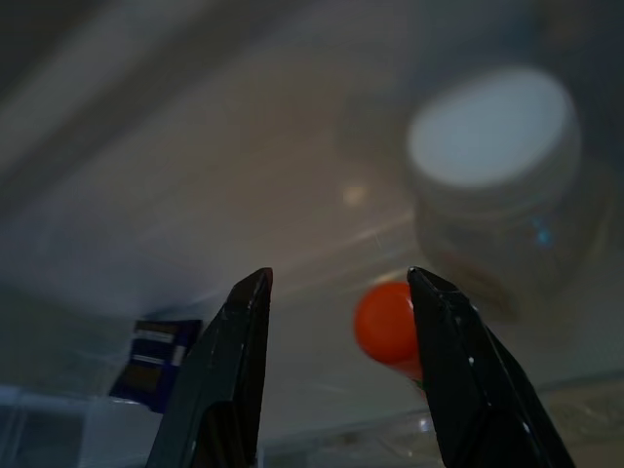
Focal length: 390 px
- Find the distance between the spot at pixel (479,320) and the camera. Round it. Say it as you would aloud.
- eight centimetres
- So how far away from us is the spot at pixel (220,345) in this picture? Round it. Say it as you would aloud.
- eight centimetres
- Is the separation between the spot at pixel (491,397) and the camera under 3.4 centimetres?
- no
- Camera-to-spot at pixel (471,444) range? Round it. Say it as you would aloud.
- seven centimetres
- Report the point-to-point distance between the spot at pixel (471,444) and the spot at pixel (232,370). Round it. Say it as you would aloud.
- five centimetres
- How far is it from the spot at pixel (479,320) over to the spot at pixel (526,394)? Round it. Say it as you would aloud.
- two centimetres
